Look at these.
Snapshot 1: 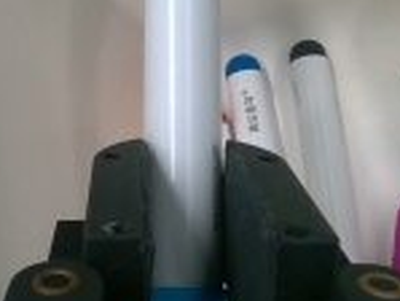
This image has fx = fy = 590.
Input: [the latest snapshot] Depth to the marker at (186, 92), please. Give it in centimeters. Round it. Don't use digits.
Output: Ten centimetres
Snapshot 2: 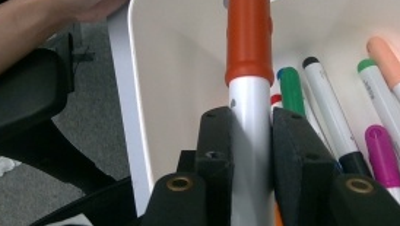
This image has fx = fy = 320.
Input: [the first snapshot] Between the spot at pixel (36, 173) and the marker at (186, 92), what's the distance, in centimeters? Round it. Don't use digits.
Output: Five centimetres
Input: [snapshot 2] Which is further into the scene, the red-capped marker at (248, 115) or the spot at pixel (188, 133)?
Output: The spot at pixel (188, 133)
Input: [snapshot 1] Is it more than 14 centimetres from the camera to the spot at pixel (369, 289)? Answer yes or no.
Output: No
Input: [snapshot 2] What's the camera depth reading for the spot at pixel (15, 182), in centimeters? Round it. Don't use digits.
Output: One hundred seventeen centimetres
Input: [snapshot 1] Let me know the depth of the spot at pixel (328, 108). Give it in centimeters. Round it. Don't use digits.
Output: Twenty-three centimetres
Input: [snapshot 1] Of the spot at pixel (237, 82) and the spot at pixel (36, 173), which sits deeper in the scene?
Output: The spot at pixel (237, 82)
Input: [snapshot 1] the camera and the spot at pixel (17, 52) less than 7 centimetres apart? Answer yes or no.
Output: No
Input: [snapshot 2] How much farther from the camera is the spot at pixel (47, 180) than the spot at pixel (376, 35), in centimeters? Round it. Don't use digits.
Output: Eighty-nine centimetres
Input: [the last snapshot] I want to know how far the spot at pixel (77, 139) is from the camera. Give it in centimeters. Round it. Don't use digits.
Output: One hundred eighteen centimetres
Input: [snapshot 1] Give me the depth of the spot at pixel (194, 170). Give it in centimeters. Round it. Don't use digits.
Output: Ten centimetres
